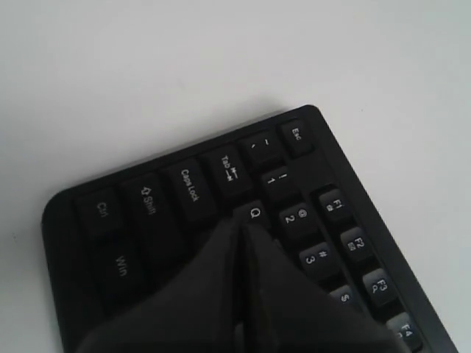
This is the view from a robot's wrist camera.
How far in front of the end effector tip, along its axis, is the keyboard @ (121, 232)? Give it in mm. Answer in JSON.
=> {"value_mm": 31}
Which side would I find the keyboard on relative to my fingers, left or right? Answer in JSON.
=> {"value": "left"}
